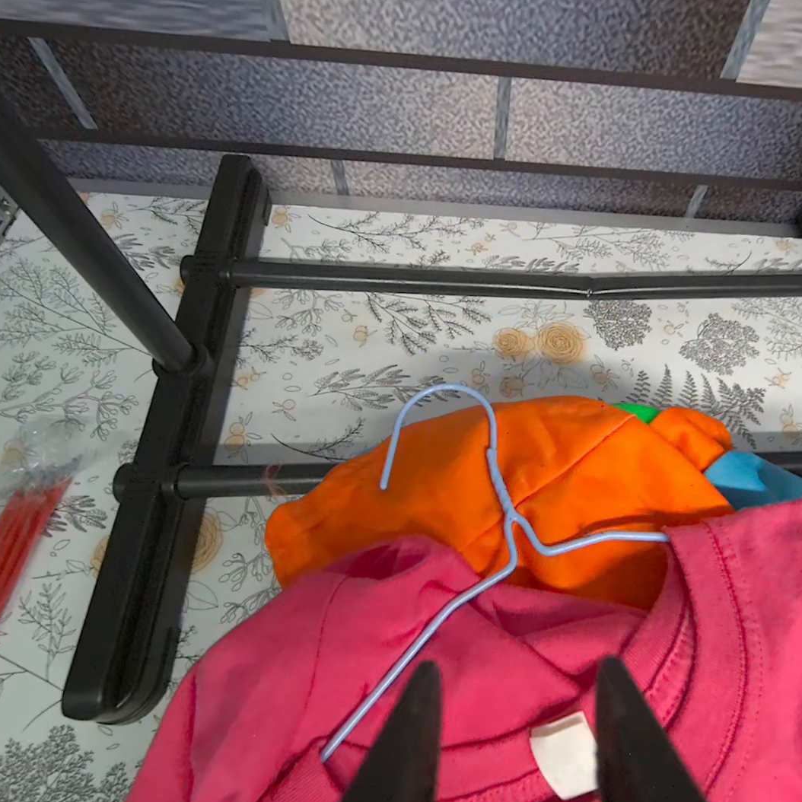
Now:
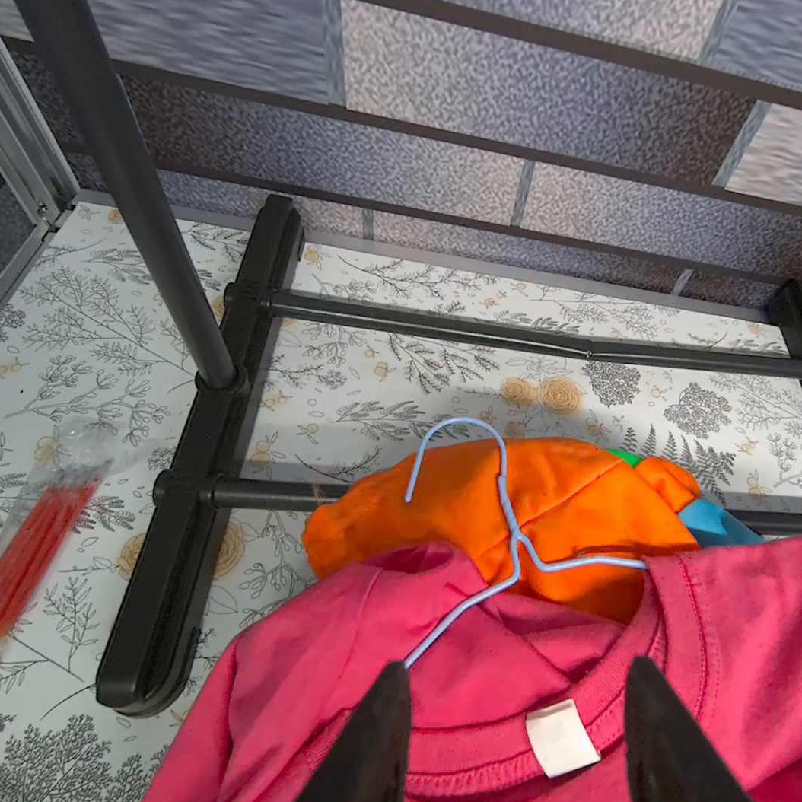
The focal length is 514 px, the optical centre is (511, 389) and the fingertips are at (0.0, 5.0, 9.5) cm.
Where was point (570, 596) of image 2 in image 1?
[580, 581]
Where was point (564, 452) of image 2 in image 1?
[563, 413]
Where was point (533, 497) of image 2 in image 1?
[529, 469]
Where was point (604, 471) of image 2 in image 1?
[612, 430]
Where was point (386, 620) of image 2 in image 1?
[354, 635]
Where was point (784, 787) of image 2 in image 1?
out of view
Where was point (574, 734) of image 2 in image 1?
[588, 750]
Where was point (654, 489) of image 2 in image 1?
[673, 446]
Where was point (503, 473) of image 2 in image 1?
[493, 445]
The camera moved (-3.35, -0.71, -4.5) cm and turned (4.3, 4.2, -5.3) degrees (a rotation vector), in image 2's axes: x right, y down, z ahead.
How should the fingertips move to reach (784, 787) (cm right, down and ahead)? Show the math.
In image 1: out of view, so can't triangulate
Estimated depth ≈ 22.8 cm
Right of the camera ≈ 12.1 cm
Down from the camera ≈ 16.6 cm
Offset = (right, down, depth) - fingertips = (12.1, 16.6, 22.8) - (0.0, 5.0, 9.5) = (12.1, 11.6, 13.3) cm
Between the fingers? no
